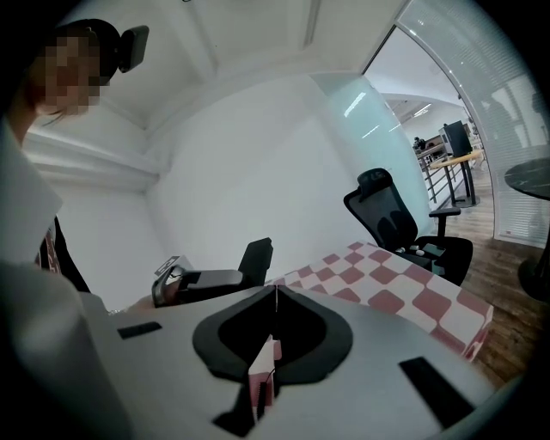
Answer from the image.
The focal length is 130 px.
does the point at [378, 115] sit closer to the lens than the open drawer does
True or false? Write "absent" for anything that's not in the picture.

absent

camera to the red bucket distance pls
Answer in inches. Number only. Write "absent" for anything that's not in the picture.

absent

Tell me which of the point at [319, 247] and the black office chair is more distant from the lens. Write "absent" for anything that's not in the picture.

point at [319, 247]

